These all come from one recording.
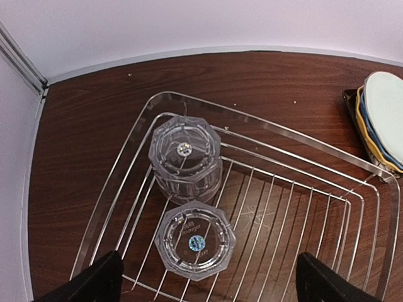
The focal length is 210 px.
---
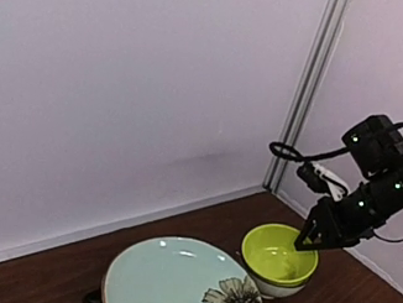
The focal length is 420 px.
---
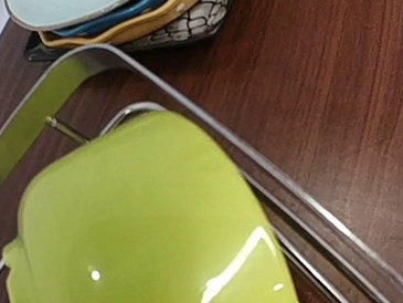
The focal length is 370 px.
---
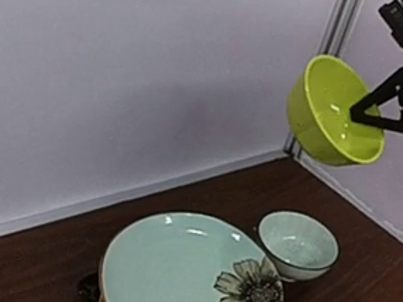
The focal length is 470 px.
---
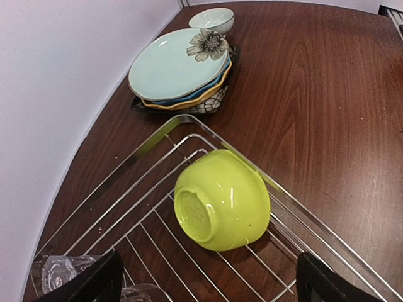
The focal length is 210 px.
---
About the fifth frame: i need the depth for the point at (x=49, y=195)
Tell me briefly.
Maybe 40.0 cm.
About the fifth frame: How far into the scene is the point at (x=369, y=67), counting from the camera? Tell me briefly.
Depth: 31.4 cm.
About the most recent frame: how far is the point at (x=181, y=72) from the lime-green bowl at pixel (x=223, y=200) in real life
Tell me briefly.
They're about 26.9 cm apart.
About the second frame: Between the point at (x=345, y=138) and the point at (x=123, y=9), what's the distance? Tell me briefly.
I get 34.3 cm.
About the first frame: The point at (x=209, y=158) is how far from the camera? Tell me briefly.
About 18.9 cm from the camera.
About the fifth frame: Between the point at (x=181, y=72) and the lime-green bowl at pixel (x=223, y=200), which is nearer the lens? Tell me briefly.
The lime-green bowl at pixel (x=223, y=200) is closest.
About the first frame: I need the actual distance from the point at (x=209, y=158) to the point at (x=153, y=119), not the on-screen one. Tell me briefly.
Estimated: 17.8 cm.
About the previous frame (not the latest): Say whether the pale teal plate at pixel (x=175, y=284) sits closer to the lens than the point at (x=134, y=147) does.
yes
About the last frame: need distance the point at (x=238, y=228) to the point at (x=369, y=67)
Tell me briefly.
~40.9 cm
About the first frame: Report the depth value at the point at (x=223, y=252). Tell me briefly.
Approximately 16.1 cm.
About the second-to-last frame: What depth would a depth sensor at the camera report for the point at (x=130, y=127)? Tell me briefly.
I'd say 66.6 cm.
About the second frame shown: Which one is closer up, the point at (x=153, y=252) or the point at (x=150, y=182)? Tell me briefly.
Pretty sure it's the point at (x=153, y=252).
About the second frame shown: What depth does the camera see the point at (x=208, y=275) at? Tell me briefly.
Its depth is about 52.9 cm.
